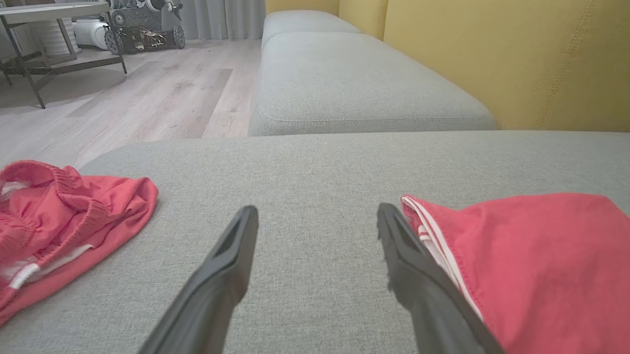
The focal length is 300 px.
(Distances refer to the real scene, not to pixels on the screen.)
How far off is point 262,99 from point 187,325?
0.696 meters

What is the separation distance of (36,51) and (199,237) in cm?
338.6

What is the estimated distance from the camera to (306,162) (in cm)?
38.3

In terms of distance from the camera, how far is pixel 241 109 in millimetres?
1599

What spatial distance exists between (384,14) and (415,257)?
171.9 centimetres

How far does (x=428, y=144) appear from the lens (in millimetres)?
439

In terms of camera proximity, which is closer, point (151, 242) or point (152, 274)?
point (152, 274)

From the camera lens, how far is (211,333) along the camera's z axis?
0.215 ft

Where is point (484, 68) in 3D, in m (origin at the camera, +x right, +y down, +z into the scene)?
(0.434, -0.280, 0.776)

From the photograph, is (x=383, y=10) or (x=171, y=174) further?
(x=383, y=10)

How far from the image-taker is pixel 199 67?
7.626 feet

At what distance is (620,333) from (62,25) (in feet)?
11.311

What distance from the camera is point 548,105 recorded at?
62.1 centimetres

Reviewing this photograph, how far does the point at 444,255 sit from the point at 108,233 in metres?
0.282

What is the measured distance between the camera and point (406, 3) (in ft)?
4.117

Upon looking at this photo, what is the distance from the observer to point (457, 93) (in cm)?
74.2

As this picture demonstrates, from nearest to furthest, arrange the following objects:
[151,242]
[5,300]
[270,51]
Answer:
[5,300] < [151,242] < [270,51]

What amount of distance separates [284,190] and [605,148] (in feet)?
1.611

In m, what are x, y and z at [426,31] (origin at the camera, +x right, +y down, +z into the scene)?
(0.400, -0.522, 1.091)

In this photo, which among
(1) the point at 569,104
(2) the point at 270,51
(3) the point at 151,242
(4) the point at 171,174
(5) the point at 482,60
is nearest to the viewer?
(3) the point at 151,242

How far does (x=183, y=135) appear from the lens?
1.321 meters

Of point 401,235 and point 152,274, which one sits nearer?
point 401,235

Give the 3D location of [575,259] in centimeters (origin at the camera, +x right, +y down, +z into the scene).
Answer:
(18.9, 6.0, 21.0)
